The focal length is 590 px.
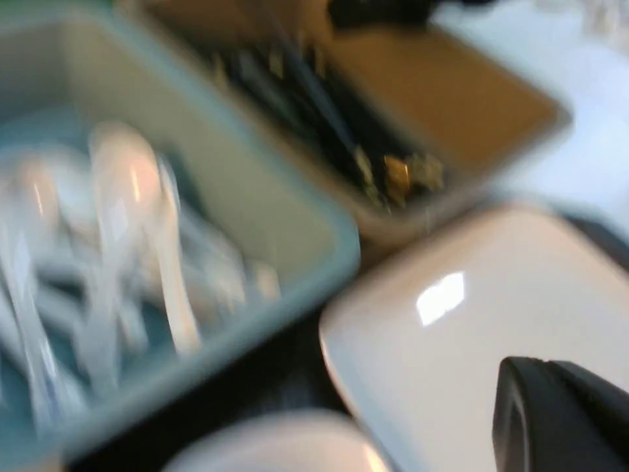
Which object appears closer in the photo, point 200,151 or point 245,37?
point 200,151

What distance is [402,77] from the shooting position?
525mm

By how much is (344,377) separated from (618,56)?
1.740 feet

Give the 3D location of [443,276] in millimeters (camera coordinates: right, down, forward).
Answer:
(88, 28, 403)

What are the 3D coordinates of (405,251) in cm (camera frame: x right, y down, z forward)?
(6.3, 1.1, 41.1)

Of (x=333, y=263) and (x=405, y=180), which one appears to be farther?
(x=405, y=180)

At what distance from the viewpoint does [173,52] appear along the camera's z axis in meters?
0.415

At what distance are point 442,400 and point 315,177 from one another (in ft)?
0.492

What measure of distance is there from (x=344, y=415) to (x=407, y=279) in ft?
0.353

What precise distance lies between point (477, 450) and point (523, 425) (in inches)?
10.29

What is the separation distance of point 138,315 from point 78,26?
0.221 m

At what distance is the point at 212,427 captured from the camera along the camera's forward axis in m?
0.312

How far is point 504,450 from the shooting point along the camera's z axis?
0.106m

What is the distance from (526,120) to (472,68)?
6.7 centimetres

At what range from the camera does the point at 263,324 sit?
0.288 meters

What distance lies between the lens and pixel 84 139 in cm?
45.3

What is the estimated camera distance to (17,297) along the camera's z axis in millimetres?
309

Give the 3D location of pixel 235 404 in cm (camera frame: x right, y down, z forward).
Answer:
(-4.3, 9.2, 32.2)

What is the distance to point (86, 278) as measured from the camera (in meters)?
0.333

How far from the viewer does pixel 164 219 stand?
1.211 ft
